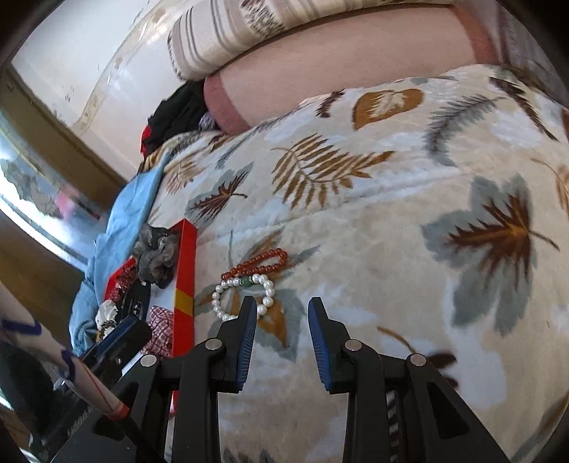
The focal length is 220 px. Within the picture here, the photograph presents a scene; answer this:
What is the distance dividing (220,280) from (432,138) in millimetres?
311

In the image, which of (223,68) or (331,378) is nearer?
(331,378)

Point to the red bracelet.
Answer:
[256,265]

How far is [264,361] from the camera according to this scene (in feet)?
0.56

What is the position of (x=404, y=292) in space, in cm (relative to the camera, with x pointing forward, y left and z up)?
(14.5, -9.4, -3.5)

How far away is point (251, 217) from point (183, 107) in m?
0.61

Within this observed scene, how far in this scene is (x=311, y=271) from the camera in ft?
0.65

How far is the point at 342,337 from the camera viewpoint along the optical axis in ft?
0.28

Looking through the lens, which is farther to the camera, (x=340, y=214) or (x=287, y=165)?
(x=287, y=165)

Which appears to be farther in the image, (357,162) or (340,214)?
(357,162)

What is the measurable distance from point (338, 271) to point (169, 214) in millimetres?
381

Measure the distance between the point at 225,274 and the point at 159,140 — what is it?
71.0cm

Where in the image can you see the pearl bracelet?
(227, 285)

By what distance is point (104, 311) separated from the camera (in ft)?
0.87

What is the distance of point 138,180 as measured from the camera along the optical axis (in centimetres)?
61.9

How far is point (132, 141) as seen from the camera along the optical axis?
0.88m

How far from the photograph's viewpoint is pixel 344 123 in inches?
11.27

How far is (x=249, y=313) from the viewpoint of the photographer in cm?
10.4

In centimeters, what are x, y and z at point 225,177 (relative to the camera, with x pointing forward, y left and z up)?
(37.3, 10.0, 12.4)
